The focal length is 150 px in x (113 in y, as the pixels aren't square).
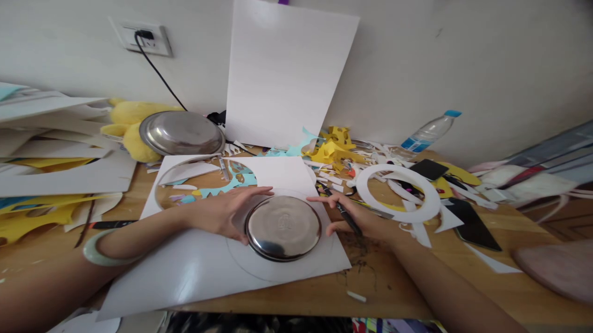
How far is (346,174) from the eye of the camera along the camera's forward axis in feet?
1.46

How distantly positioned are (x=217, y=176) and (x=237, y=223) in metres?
0.16

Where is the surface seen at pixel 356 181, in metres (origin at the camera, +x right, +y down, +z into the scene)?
(0.149, 0.050, 0.392)

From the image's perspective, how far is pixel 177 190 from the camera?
0.29 metres

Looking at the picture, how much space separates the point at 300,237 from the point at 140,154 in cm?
39.1

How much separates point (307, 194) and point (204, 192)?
22.6cm

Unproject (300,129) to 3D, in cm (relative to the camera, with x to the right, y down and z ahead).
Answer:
(0.9, -14.5, 43.5)

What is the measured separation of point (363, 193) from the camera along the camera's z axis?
37.2 centimetres

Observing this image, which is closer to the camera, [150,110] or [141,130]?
[141,130]

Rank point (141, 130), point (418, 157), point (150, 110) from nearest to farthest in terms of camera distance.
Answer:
point (141, 130), point (150, 110), point (418, 157)

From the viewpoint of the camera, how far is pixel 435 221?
37.4 cm

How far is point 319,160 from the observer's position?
0.42m

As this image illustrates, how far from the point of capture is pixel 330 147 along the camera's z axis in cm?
43.3

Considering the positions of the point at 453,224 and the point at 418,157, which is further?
the point at 418,157

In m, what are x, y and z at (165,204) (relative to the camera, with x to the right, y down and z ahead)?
(-0.259, 0.100, 0.265)

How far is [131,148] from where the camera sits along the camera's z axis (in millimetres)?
281

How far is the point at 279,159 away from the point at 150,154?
29.6cm

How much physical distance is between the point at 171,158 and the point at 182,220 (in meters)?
0.20

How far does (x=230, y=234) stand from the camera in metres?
0.20

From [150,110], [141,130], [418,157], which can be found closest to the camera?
[141,130]

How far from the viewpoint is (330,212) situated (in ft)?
1.02

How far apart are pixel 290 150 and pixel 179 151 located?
28.0 cm
